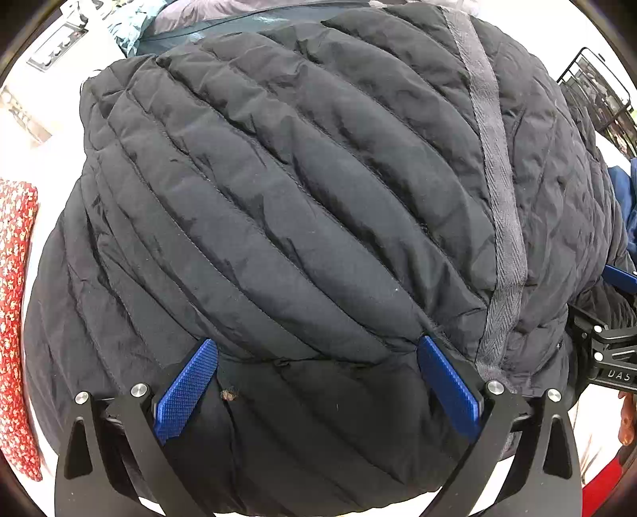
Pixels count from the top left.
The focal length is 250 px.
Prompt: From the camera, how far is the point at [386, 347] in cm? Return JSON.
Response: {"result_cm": 13.5}

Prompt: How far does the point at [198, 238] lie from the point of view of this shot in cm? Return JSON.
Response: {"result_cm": 13.8}

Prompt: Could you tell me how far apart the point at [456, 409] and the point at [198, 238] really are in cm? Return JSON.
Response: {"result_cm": 15.9}

